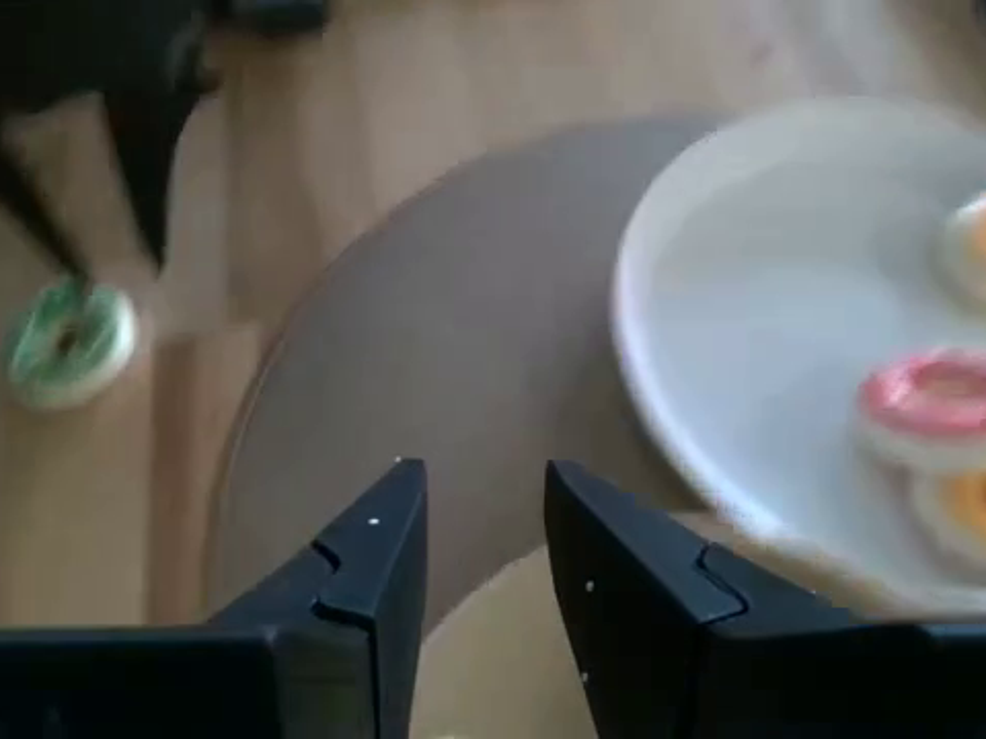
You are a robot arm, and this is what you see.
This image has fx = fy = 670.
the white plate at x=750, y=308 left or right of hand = right
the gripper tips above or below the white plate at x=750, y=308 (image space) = below
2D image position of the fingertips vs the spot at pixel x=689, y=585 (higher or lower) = higher
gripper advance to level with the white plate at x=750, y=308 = 152 mm
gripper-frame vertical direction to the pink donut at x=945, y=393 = down
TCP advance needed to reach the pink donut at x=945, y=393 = 96 mm
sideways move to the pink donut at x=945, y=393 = 150 mm to the right
